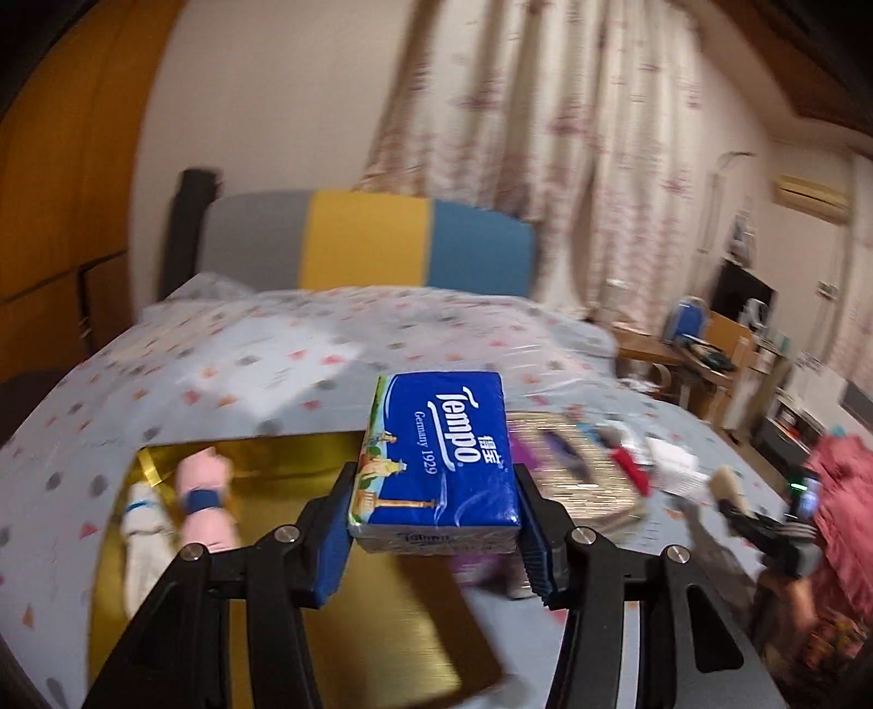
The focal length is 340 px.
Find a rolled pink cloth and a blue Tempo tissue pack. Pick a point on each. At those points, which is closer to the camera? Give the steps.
Rolled pink cloth: at (207, 501), depth ≈ 23.0 cm
Blue Tempo tissue pack: at (442, 452), depth ≈ 10.1 cm
Comparison: 10.1 < 23.0
Closer: blue Tempo tissue pack
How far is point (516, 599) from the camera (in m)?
0.24
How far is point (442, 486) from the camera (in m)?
0.09
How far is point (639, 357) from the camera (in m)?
1.03
